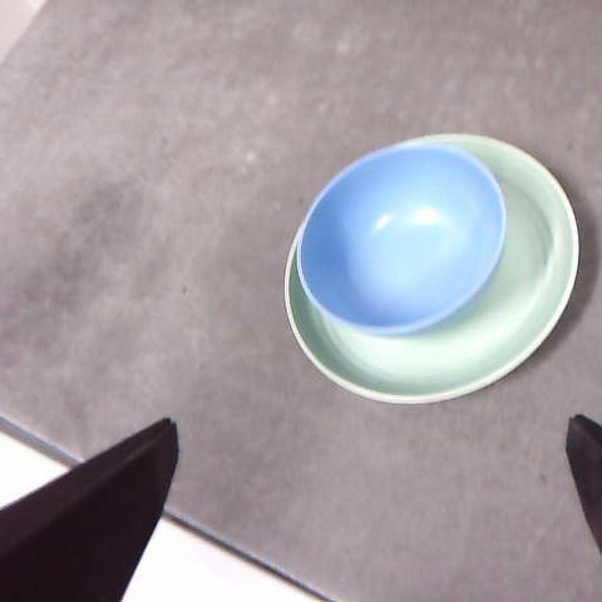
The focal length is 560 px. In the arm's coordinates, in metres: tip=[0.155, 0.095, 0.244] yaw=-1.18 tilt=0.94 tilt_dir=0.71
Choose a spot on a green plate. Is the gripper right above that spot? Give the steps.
Green plate: pixel (450, 360)
Where the gripper would land: (534, 542)
Offset right in the image ≈ -0.038 m
Offset up in the image ≈ 0.108 m
Image right, in the arm's axes = (cos(yaw), sin(yaw)) = (cos(-1.18), sin(-1.18)) = (0.381, -0.925)
Image up, in the arm's axes = (-sin(yaw), cos(yaw)) = (0.925, 0.381)
Move = offset right × image right + offset up × image up = -0.038 × (0.381, -0.925) + 0.108 × (0.925, 0.381) = (0.085, 0.076) m
Goal = tip + move = (0.155, 0.095) + (0.085, 0.076) = (0.240, 0.171) m
Length of the move = √(0.085² + 0.076²) = 0.114 m
Lined up (within 0.02 m)? 0.114 ≥ 0.02, so no
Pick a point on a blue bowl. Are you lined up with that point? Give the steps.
Blue bowl: pixel (403, 235)
Where the gripper would land: (534, 542)
Offset right in the image ≈ -0.065 m
Offset up in the image ≈ 0.209 m
Image right, in the arm's axes = (cos(yaw), sin(yaw)) = (cos(-1.18), sin(-1.18)) = (0.381, -0.925)
Image up, in the arm's axes = (-sin(yaw), cos(yaw)) = (0.925, 0.381)
Move = offset right × image right + offset up × image up = -0.065 × (0.381, -0.925) + 0.209 × (0.925, 0.381) = (0.169, 0.140) m
Goal = tip + move = (0.155, 0.095) + (0.169, 0.140) = (0.324, 0.235) m
Length of the move = √(0.169² + 0.140²) = 0.219 m
Lined up (within 0.02 m)? 0.219 ≥ 0.02, so no
